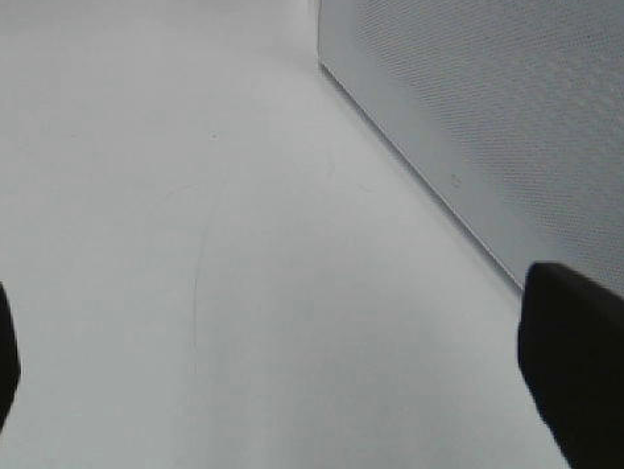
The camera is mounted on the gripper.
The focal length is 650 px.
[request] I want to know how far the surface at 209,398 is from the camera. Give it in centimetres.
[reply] Close to 36.7 centimetres.
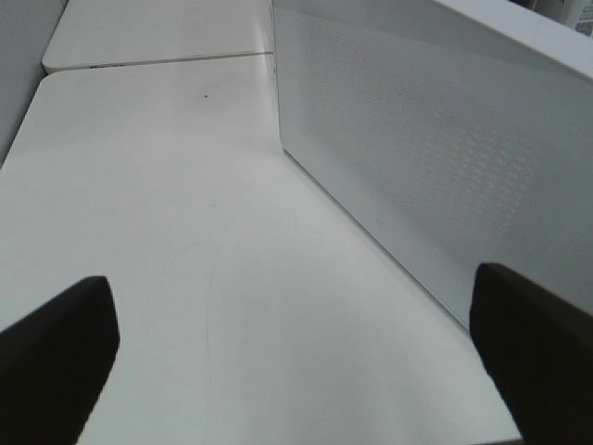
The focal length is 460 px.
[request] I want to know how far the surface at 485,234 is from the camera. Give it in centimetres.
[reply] Close to 31.8 centimetres.
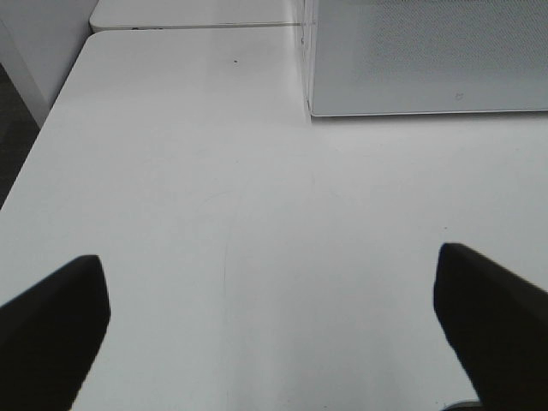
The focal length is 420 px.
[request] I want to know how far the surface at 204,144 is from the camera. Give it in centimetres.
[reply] Close to 52.4 centimetres.
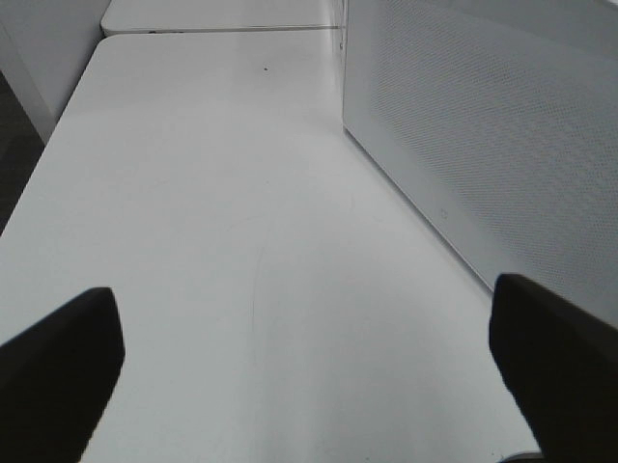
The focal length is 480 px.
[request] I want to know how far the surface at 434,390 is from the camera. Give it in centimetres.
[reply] Close to 34.9 centimetres.
